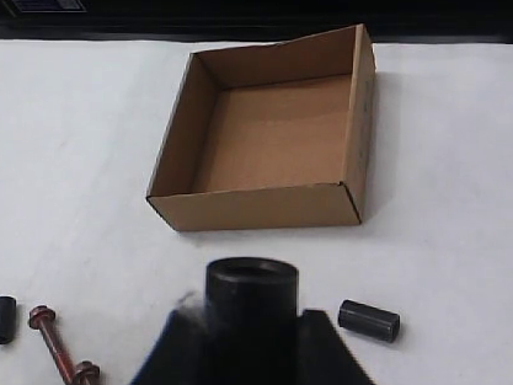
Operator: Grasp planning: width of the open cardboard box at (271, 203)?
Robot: That'd be about 6.2 inches.
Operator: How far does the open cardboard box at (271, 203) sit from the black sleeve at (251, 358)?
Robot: 11.8 inches or so.
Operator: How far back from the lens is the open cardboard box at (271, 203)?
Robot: Somewhere near 15.9 inches.
